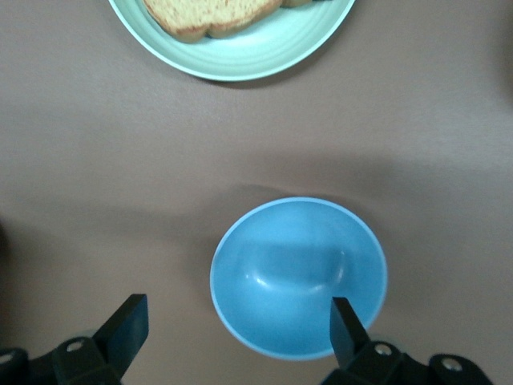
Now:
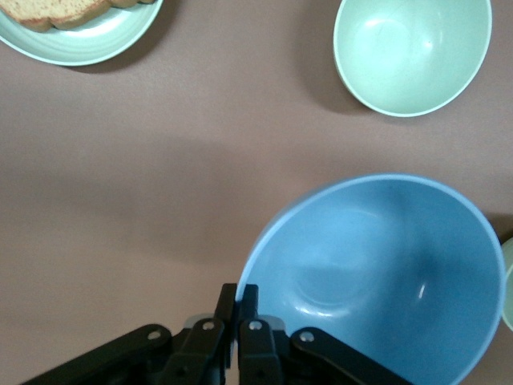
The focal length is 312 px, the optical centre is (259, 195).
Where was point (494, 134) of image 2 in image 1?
out of view
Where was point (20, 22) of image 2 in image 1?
[176, 31]
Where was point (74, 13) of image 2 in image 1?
[243, 16]
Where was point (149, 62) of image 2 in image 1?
[314, 73]
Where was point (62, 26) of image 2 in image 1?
[221, 34]
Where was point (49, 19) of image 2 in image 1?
[211, 26]
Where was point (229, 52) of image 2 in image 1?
[413, 59]
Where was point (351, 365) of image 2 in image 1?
on the gripper
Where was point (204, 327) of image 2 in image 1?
on the gripper
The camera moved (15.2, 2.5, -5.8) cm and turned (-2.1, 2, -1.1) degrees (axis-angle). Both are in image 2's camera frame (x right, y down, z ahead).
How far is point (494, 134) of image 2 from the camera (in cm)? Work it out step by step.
Match in image 1: out of view, so can't triangulate
Depth by eye ~ 33.7 cm
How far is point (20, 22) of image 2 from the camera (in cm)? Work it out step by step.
Match in image 1: (176, 31)
Lens distortion: small
With the camera's turn undone = (176, 31) rotated by (2.1, -2, 1.1) degrees = (166, 13)
Shift in x = 166 - 20 = 146 px
Pixels from centre = 166 - 259 = -93 px
Depth = (focal length * move right - pixels from centre * move ahead) / shift = (312 * 15.2 - (-93) * (-5.8)) / 146 = (4742.4 - 539.4) / 146 = 4203 / 146 = 28.8 cm
